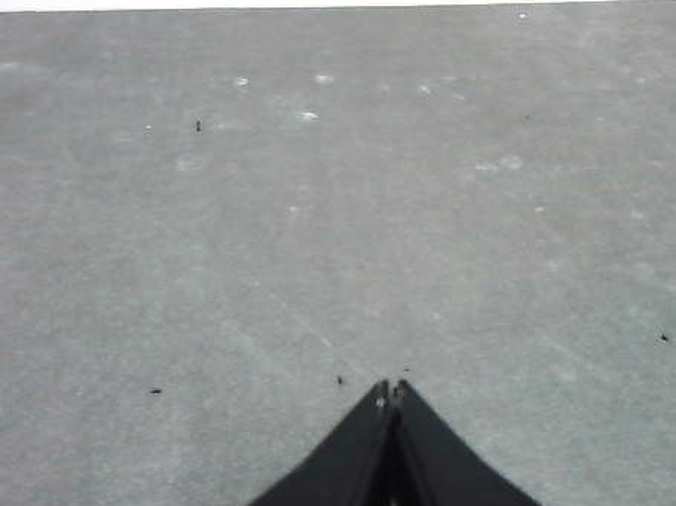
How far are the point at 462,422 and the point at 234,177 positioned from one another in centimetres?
22.4

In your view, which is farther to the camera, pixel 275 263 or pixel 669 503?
pixel 275 263

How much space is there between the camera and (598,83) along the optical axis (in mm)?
541

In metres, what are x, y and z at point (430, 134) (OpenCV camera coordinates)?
(0.064, -0.082, 0.465)

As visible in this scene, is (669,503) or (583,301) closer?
(669,503)

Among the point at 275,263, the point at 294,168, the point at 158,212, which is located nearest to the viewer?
the point at 275,263

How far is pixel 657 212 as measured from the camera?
0.381 meters

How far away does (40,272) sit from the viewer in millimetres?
340

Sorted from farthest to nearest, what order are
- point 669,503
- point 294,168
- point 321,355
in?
1. point 294,168
2. point 321,355
3. point 669,503

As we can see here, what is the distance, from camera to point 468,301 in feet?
1.036

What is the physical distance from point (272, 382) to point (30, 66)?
0.414m

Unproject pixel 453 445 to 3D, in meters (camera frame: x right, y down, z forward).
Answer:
(0.017, 0.029, 0.100)

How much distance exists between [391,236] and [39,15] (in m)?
0.489

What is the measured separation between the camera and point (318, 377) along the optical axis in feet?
0.911

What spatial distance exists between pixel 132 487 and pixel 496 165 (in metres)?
0.291

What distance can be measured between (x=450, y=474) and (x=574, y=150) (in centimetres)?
39.6

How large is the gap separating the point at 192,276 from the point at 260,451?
11.5 cm

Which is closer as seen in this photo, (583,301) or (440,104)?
(583,301)

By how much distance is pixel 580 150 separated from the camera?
44.6 centimetres

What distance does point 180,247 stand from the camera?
356mm

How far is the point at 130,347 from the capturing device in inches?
11.64

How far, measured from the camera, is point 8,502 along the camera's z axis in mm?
235

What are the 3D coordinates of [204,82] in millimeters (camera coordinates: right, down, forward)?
(-103, -133, 540)
